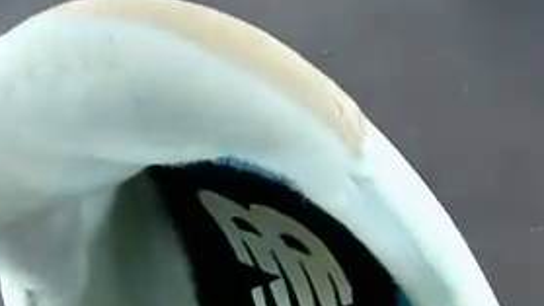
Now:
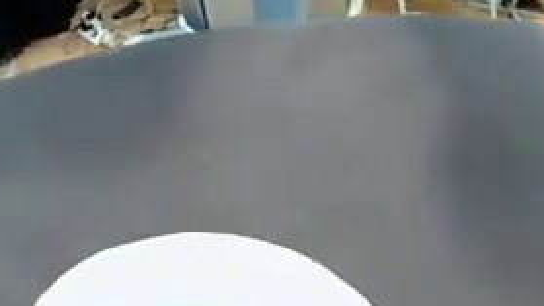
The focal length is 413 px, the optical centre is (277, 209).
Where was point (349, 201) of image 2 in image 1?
[379, 11]
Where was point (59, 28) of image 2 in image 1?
out of view
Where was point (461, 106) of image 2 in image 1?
out of view
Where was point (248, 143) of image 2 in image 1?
out of view
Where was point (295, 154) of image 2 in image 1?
out of view
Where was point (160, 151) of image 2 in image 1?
out of view
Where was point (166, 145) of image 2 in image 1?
out of view
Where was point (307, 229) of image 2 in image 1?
[331, 33]
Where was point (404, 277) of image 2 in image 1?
[432, 93]
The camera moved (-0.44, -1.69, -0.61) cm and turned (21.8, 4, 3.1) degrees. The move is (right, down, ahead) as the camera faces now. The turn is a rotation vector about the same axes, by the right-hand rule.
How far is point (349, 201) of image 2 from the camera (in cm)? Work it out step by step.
Same point in image 1: (379, 11)
Lens distortion: too large to triangulate
Depth: about 18.2 cm
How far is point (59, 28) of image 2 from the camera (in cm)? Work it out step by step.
Same point in image 1: out of view, so can't triangulate
Depth: about 160.4 cm
